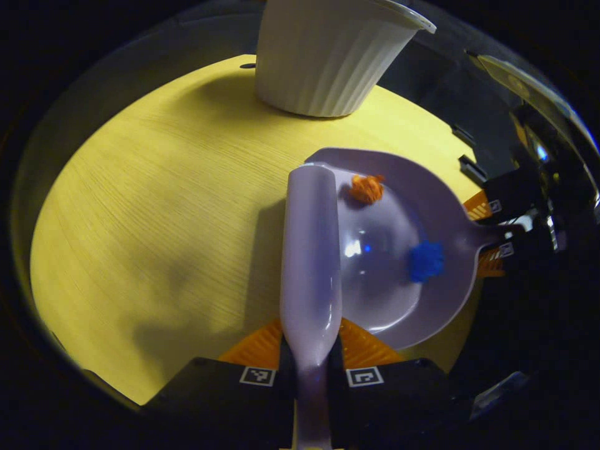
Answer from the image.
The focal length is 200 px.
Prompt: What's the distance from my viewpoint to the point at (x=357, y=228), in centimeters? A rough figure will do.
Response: 18 centimeters.

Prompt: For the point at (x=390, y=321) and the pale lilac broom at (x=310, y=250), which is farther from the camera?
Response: The point at (x=390, y=321).

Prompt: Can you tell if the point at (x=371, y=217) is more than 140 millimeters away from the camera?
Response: Yep.

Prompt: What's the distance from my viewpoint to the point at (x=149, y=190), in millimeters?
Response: 165 millimeters.

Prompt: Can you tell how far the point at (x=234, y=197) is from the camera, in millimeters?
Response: 179 millimeters.

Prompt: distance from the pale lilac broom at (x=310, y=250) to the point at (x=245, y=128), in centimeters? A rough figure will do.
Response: 19 centimeters.

